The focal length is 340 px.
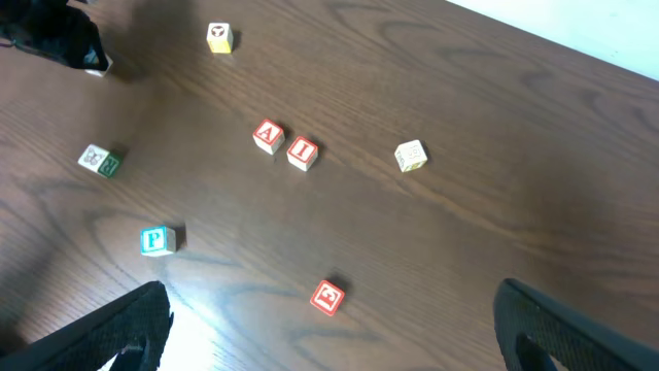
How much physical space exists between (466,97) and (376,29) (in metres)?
0.182

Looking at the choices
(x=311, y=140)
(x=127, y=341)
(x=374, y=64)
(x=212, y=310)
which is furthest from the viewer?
(x=374, y=64)

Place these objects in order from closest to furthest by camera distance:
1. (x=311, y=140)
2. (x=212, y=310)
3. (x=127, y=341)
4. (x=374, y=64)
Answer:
1. (x=127, y=341)
2. (x=212, y=310)
3. (x=311, y=140)
4. (x=374, y=64)

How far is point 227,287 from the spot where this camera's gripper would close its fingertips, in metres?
0.355

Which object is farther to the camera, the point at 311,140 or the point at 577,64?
the point at 577,64

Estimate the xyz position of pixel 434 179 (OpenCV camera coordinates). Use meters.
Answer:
(0.149, -0.006, 0.463)

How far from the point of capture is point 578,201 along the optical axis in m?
0.457

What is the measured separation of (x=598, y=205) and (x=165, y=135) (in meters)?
0.614

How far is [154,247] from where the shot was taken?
39.9 cm

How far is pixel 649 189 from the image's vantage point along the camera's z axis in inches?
18.25

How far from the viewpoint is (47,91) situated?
495mm

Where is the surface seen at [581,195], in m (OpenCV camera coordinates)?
(0.354, 0.016, 0.460)

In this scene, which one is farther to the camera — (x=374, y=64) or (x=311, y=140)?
(x=374, y=64)

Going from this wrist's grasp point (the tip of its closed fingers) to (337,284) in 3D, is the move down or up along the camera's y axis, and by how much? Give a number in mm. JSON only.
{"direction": "down", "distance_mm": 91}

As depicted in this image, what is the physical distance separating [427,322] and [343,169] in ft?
0.726

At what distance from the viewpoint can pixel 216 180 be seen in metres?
0.457

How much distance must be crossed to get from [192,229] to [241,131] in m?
0.151

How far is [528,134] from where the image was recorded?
488 millimetres

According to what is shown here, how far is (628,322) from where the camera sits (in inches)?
16.09

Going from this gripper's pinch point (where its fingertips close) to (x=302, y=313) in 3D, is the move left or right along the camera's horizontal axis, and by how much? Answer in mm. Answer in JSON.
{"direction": "left", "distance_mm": 29}

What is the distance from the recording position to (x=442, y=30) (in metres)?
0.545

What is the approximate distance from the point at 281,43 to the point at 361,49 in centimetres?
12.8

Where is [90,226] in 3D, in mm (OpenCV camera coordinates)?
(-310, 56, 435)

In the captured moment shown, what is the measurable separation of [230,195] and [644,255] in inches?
21.74

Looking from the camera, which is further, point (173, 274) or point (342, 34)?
point (342, 34)

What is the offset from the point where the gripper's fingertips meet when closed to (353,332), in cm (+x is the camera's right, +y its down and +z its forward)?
(3.3, 14.4, 30.6)

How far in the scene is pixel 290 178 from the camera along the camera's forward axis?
460mm
